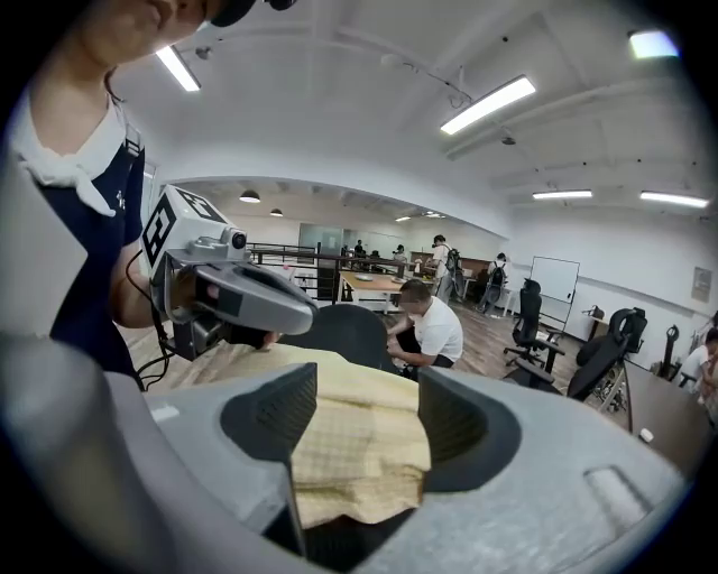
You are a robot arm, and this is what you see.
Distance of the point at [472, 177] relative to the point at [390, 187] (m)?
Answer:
2.53 m
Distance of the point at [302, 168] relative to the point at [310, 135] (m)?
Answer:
0.71 m
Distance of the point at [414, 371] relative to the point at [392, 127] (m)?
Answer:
4.21 m
